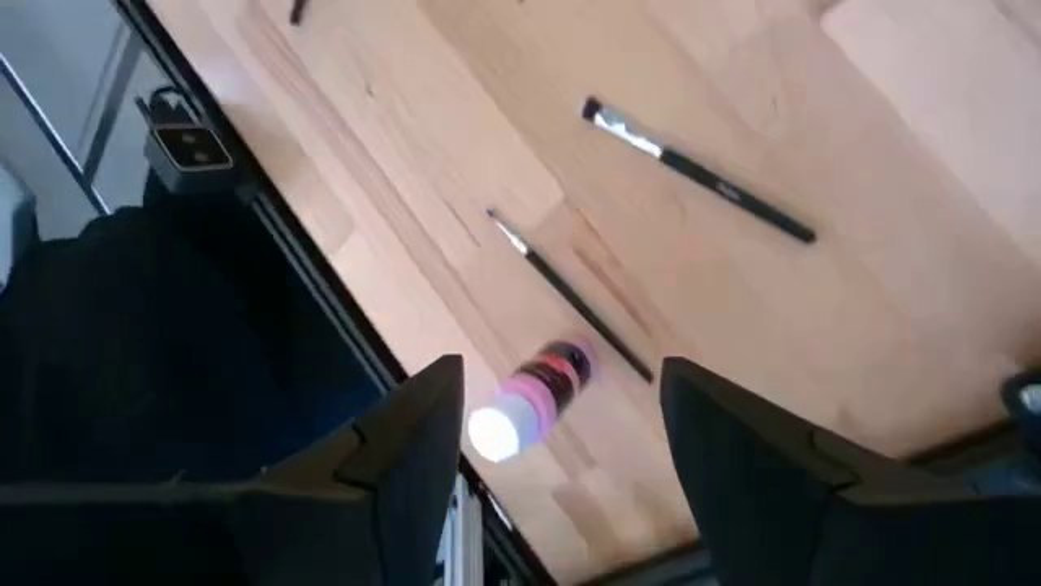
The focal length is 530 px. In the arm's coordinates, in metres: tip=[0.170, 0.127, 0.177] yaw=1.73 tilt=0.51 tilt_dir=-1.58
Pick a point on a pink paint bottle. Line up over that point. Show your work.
Pink paint bottle: pixel (511, 424)
Spot straight below the gripper: (719, 235)
Gap right in the image ~ -0.066 m
Gap up in the image ~ -0.076 m
Image right, in the arm's axes = (cos(yaw), sin(yaw)) = (cos(1.73), sin(1.73)) = (-0.159, 0.987)
Image up, in the arm's axes = (-sin(yaw), cos(yaw)) = (-0.987, -0.159)
Move = gap right * image right + gap up * image up = -0.066 * (-0.159, 0.987) + (-0.076) * (-0.987, -0.159) = (0.086, -0.053) m
Target = tip + move = (0.170, 0.127) + (0.086, -0.053) = (0.256, 0.074) m
Length of the move = sqrt(0.086**2 + (-0.053)**2) = 0.101 m
Lined up already (within 0.02 m)? 0.101 >= 0.02, so no
